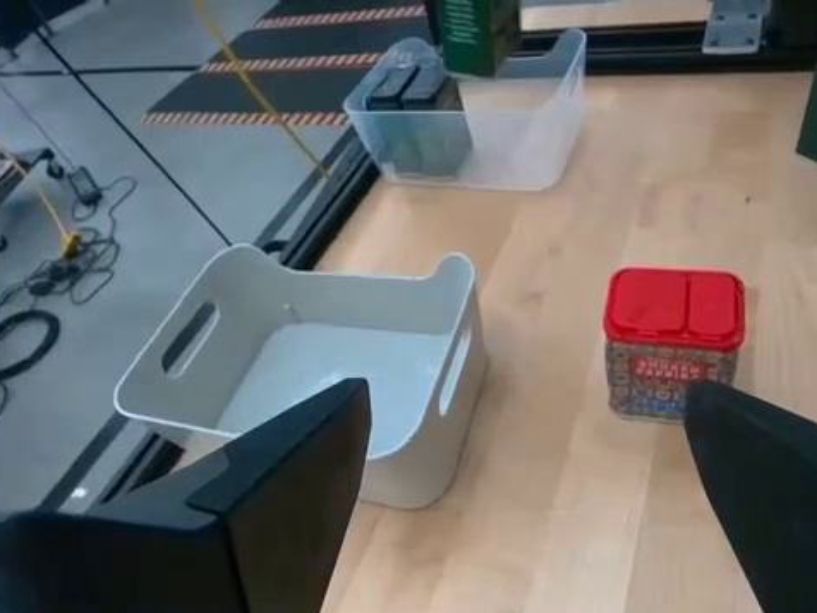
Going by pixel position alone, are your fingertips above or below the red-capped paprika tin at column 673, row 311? In the photo, the fingertips are below the red-capped paprika tin at column 673, row 311.
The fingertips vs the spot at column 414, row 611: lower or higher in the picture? The fingertips are higher in the picture.
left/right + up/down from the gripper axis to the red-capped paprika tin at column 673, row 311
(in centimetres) To line the gripper up with the red-capped paprika tin at column 673, row 311 in its own frame, it should move 8.6 centimetres right and 3.6 centimetres down.
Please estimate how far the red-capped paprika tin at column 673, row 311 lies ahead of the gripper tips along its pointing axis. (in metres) Something like 0.160 metres.
